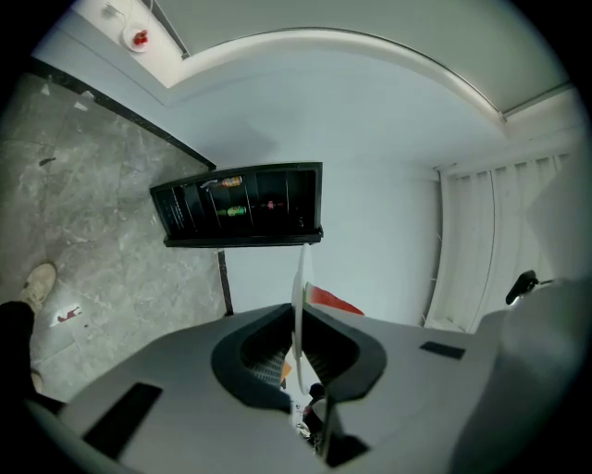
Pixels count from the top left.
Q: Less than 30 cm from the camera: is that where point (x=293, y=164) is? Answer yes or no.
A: no
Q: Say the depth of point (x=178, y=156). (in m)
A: 0.858 m
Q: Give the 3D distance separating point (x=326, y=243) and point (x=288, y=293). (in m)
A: 0.633 m
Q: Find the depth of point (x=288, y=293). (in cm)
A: 137.5 cm
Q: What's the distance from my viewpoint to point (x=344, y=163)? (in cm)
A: 121.6 cm
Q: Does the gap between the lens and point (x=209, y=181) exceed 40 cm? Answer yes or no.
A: yes
